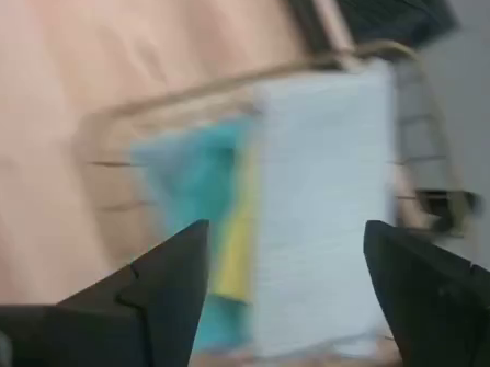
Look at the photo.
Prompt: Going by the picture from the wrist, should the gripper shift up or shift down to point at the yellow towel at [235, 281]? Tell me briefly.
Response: Move down in the image.

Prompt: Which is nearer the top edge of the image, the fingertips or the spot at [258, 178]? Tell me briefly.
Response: The spot at [258, 178] is closer to the top edge than the fingertips.

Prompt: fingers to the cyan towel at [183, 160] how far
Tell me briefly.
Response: approx 16.2cm

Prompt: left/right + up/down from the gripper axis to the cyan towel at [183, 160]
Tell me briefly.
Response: Move the gripper 6.2cm left and 2.7cm down.

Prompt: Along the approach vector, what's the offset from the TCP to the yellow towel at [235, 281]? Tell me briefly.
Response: Roughly 11.3cm.

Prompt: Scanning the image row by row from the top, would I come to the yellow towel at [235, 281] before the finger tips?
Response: No.

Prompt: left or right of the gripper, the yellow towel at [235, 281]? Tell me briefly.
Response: Should be left.

